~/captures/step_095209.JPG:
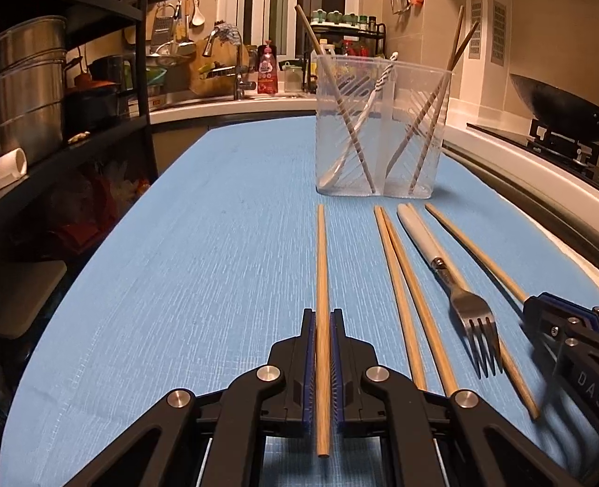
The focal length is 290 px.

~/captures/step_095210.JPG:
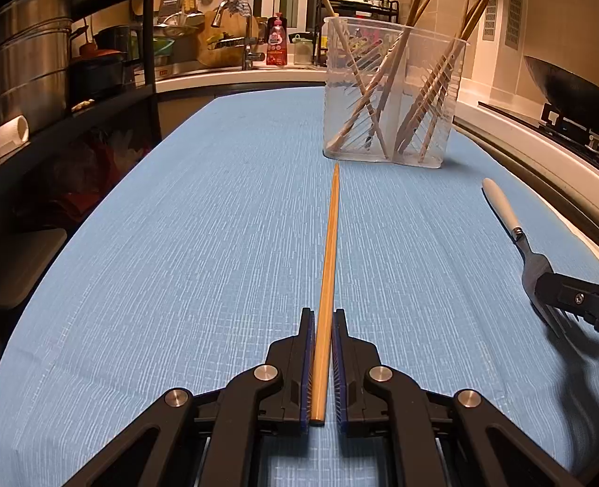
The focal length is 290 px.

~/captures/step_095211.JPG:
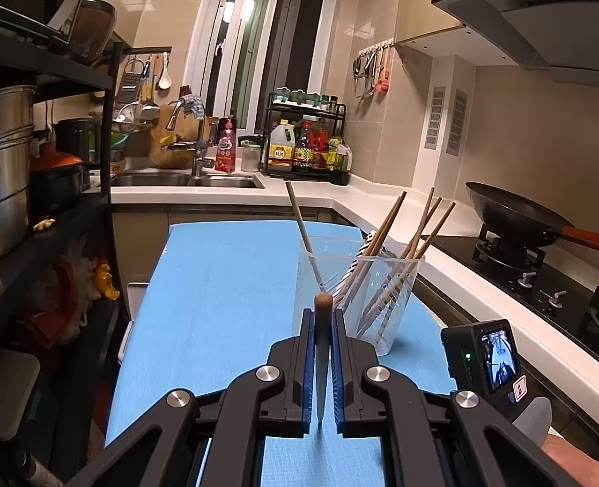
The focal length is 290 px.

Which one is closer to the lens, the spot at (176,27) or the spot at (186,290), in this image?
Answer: the spot at (186,290)
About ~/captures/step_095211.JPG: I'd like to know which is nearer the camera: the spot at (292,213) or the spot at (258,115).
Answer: the spot at (292,213)
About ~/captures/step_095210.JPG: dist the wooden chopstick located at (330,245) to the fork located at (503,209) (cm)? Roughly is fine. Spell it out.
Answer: seventeen centimetres
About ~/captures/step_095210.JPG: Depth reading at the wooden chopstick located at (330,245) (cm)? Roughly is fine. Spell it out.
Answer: eighteen centimetres
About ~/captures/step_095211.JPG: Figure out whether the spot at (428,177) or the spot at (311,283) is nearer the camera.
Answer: the spot at (311,283)
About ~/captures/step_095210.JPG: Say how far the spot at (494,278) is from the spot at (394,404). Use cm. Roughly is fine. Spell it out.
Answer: thirteen centimetres
